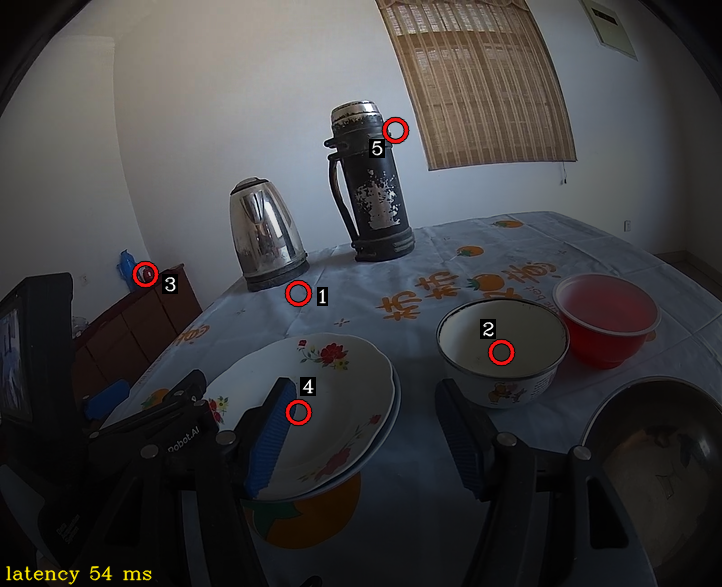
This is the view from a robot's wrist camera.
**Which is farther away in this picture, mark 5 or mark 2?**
mark 5

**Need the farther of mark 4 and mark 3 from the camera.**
mark 3

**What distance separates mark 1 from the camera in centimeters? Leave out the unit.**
51.2

